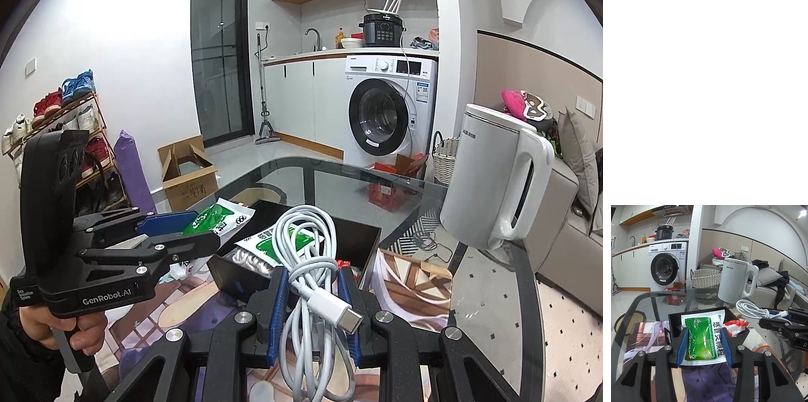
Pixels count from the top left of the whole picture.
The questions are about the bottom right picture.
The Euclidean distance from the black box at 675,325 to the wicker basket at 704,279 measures 34.4 inches.
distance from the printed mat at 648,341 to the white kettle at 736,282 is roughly 17.0 inches
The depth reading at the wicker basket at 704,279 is 41.2 inches.
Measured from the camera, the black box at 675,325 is 9.5 inches away.
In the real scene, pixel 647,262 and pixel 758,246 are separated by 84.2 inches, point to point.
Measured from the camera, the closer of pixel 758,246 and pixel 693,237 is pixel 693,237.
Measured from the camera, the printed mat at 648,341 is 8.3 inches away.
